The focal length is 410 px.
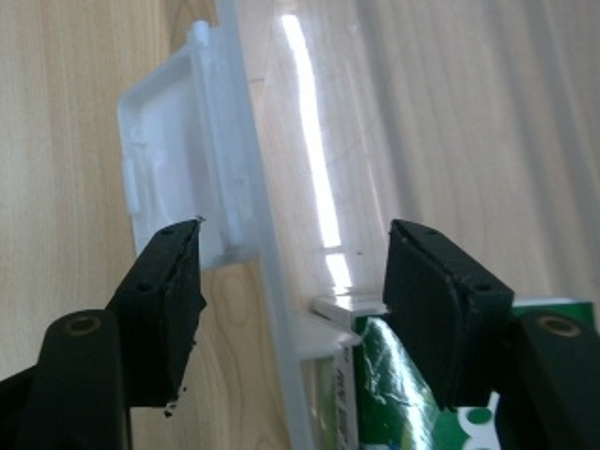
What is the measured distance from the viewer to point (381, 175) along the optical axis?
21.2 centimetres

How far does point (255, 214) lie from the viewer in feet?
0.342

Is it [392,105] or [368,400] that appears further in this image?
[392,105]

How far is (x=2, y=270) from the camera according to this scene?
18.0cm

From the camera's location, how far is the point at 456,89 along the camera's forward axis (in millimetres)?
225

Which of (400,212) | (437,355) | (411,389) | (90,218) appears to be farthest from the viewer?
(400,212)

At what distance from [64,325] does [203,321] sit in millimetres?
132

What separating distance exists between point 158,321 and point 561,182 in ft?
0.753

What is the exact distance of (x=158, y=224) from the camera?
137 mm

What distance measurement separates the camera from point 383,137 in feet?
0.706

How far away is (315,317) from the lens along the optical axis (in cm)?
19.6

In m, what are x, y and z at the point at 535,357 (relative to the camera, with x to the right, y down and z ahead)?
(0.034, 0.019, 0.063)

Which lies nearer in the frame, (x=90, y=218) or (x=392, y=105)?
(x=90, y=218)

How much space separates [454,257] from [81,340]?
69 millimetres

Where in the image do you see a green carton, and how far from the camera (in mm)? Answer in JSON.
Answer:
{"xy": [392, 394], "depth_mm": 121}

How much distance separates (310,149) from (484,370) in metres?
0.151

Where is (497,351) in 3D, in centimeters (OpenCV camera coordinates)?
(3.4, 2.2, 7.4)

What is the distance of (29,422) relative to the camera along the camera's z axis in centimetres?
4.5
